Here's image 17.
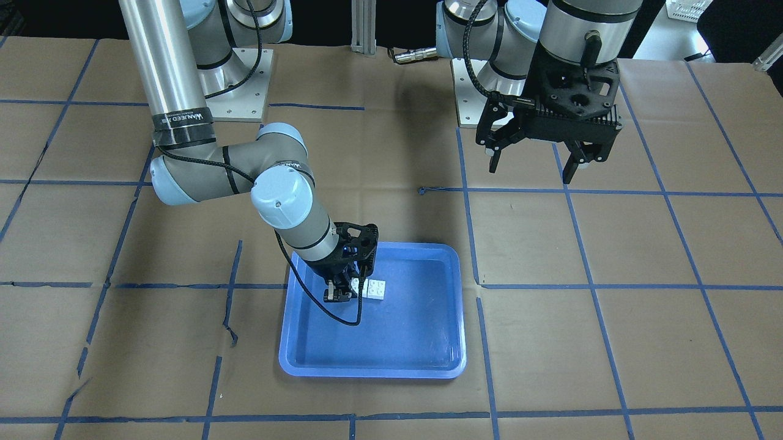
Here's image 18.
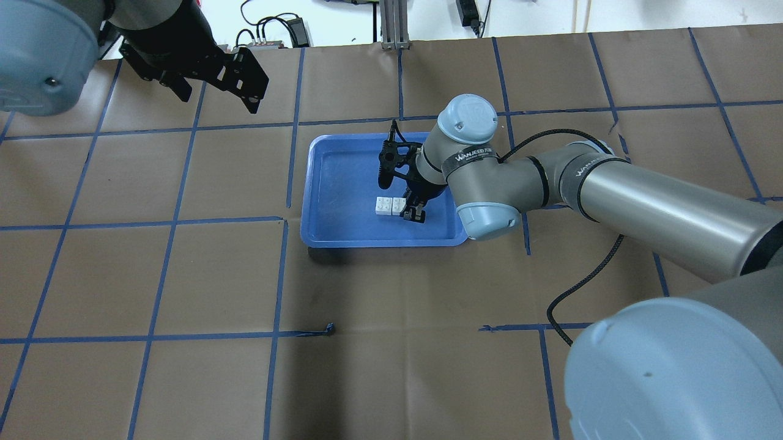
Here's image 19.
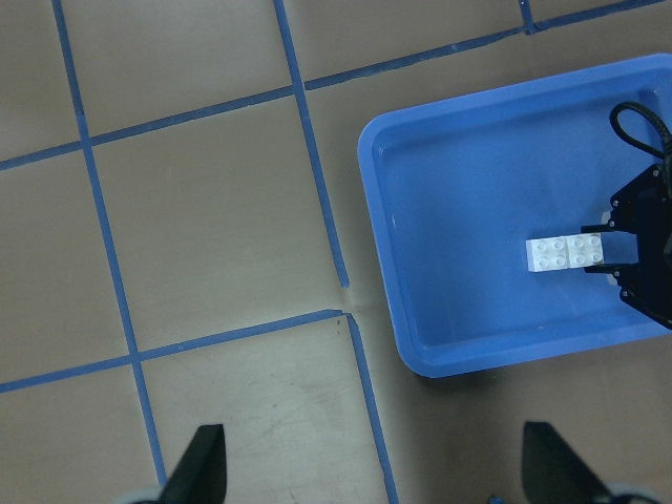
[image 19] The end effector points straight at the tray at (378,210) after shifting 0.027 m right and 0.066 m up.
